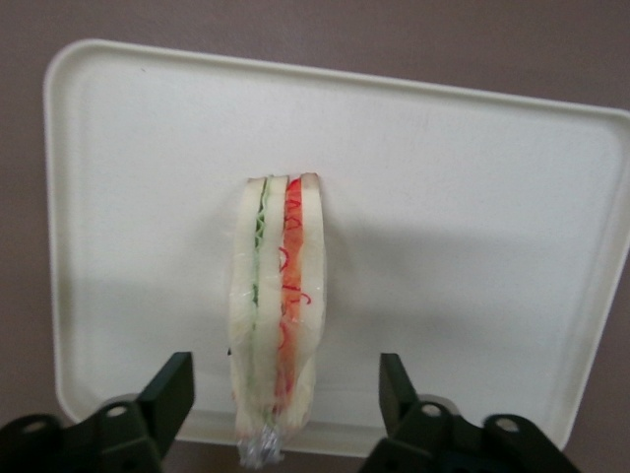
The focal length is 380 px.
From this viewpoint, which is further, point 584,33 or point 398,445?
point 584,33

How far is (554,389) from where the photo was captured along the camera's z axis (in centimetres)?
28.8

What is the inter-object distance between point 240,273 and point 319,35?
0.496 feet

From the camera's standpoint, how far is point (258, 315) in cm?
18.7

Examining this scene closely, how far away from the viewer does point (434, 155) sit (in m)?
0.248

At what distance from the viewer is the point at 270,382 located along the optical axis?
0.577 ft

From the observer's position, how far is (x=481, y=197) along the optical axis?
0.255m

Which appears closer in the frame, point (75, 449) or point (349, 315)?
point (75, 449)

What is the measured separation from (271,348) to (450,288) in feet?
0.479

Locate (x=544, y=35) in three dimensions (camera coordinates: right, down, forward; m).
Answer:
(0.139, -0.126, 0.233)

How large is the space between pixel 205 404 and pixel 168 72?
23.3 cm

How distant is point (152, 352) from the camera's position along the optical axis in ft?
0.909

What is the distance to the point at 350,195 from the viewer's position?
9.96 inches

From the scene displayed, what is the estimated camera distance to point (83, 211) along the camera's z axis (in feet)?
0.833

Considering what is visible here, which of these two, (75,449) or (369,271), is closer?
(75,449)

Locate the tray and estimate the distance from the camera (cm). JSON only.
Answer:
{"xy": [473, 227], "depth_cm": 25.9}

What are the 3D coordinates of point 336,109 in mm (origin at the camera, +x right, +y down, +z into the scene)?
(12, -83, 241)

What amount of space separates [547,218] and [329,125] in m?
0.161
